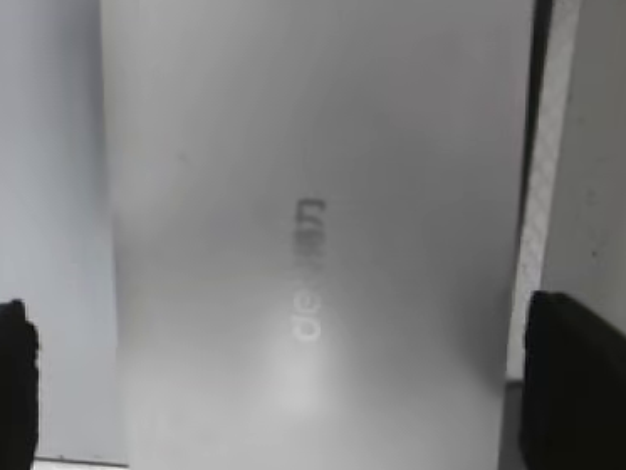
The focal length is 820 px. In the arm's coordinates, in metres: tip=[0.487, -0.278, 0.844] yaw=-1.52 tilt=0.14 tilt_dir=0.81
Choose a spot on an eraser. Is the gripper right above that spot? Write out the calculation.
Eraser: pixel (314, 193)
Going straight down, the gripper lands at: (281, 315)
Offset right in the picture ≈ 0.005 m
Offset up in the picture ≈ 0.020 m
Picture right, in the arm's axes = (cos(yaw), sin(yaw)) = (cos(-1.52), sin(-1.52)) = (0.051, -0.999)
Picture up, in the arm's axes = (-sin(yaw), cos(yaw)) = (0.999, 0.051)
Move = offset right × picture right + offset up × picture up = 0.005 × (0.051, -0.999) + 0.020 × (0.999, 0.051) = (0.020, -0.004) m
Goal = tip + move = (0.487, -0.278) + (0.020, -0.004) = (0.507, -0.282) m
Length of the move = √(0.020² + (-0.004)²) = 0.02040 m
Lined up (within 0.02 m)? 0.02040 ≥ 0.02, so no
